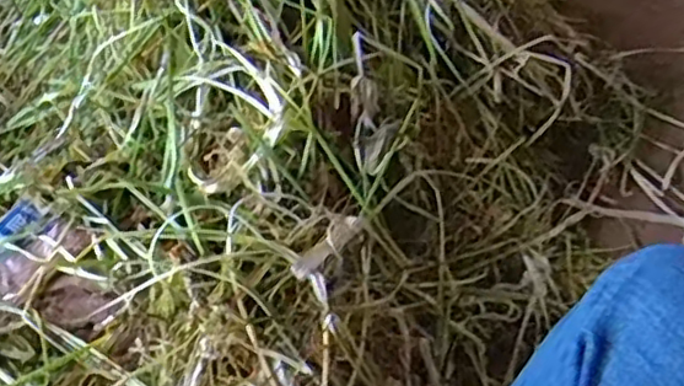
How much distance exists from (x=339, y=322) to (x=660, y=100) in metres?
0.687

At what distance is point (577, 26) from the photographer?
1.281 metres

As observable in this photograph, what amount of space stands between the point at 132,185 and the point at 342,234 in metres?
0.237

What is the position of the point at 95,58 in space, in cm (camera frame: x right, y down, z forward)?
(-30.5, -16.6, 88.9)

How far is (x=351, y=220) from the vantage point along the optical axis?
0.796 meters

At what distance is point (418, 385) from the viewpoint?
0.773 meters

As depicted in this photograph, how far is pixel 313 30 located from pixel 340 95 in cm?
8.8

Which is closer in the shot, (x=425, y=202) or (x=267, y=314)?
(x=267, y=314)

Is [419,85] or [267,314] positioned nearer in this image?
[267,314]

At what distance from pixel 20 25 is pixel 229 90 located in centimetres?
41.2

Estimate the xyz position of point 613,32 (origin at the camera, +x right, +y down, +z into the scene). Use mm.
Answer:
(454, -270, 1284)

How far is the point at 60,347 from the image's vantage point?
0.688m

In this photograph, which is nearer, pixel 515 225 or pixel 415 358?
pixel 415 358

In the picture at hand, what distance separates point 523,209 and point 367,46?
0.281 m

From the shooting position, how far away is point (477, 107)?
96.7 centimetres

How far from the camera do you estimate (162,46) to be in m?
0.847

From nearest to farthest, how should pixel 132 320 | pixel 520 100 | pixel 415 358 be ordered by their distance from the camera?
pixel 132 320, pixel 415 358, pixel 520 100

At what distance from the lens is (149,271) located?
73.2 centimetres

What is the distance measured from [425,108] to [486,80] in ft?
0.339

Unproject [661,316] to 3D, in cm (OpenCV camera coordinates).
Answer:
(19.0, 7.3, 46.8)

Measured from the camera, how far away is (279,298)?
2.425 ft

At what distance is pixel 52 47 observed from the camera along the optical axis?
38.37 inches

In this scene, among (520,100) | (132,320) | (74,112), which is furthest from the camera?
(520,100)
